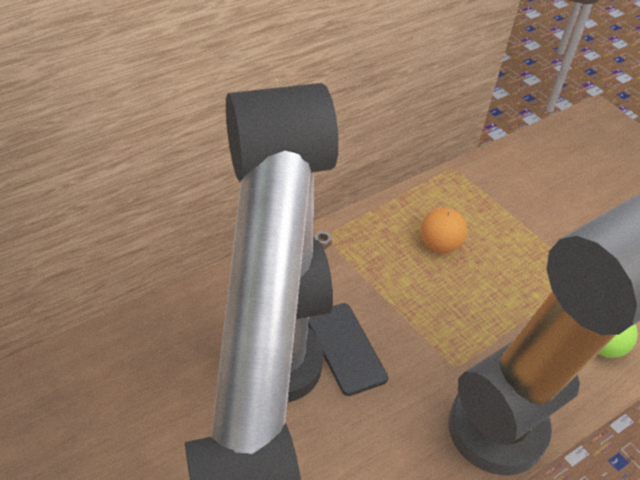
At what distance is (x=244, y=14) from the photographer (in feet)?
4.125

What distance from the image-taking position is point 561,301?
2.446 feet

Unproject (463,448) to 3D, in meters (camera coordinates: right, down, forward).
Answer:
(0.185, 0.269, 1.001)

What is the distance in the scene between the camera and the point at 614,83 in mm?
2925

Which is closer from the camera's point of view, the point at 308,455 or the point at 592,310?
the point at 592,310

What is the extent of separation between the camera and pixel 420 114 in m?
1.732

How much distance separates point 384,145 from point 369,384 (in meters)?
0.783

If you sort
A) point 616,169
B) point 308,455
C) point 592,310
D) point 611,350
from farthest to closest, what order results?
point 616,169, point 611,350, point 308,455, point 592,310

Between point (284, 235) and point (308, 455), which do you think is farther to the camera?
point (308, 455)

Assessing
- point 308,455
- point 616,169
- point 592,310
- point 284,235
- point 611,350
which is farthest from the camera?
point 616,169

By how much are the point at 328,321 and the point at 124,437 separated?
1.070 ft

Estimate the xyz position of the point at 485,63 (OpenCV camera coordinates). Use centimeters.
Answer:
(37.2, -39.7, 174.6)

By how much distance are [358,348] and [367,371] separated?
0.039 metres

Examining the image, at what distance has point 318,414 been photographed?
1042 millimetres

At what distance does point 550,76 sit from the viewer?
9.602 ft

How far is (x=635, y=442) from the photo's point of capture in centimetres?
192.0

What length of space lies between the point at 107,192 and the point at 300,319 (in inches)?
21.50

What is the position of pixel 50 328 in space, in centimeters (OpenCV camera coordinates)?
(-51.8, 17.0, 149.3)

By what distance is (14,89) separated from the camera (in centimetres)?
110.7

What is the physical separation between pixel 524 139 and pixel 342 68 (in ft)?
1.209

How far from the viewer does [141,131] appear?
1296 millimetres

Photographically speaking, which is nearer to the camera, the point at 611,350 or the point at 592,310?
the point at 592,310

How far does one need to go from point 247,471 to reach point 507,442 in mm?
355
